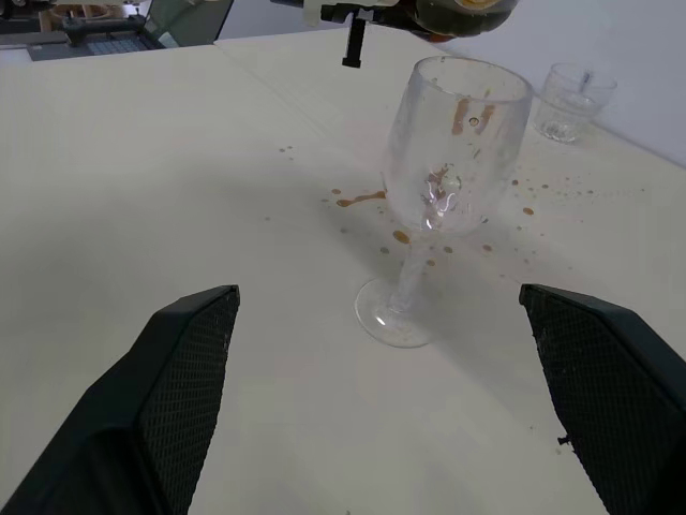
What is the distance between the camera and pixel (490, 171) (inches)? 8.1
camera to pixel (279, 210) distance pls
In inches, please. 15.1
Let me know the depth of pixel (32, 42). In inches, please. 37.7
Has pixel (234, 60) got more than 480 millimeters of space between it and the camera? Yes
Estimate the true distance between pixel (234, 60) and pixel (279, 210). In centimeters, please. 36.7
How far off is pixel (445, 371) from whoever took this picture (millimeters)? 285
